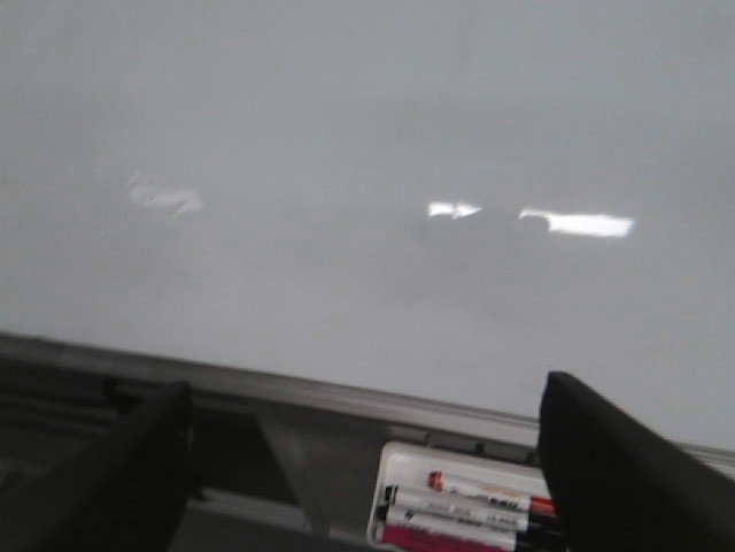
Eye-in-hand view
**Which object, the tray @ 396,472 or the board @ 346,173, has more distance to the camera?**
The tray

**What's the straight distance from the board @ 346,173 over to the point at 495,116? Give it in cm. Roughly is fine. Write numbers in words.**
Nine centimetres

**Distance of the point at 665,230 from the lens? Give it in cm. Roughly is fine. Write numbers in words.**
Thirty centimetres

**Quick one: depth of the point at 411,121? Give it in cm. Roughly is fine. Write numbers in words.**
Thirty-two centimetres

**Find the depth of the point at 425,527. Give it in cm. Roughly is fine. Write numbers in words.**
Forty-four centimetres

